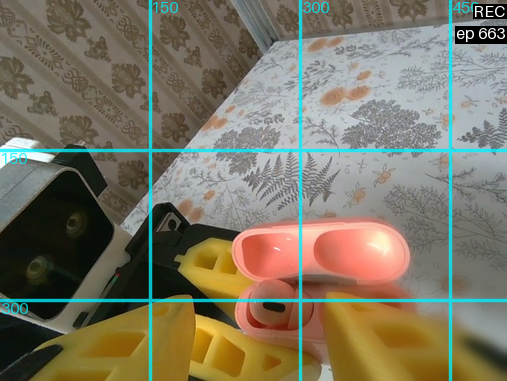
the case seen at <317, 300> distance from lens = 10.4 cm
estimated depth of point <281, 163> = 45.9 cm
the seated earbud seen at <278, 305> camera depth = 10.1 cm
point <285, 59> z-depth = 64.1 cm
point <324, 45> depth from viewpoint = 59.1 cm
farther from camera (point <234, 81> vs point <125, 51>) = point <234, 81>
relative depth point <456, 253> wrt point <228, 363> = 16.1 cm
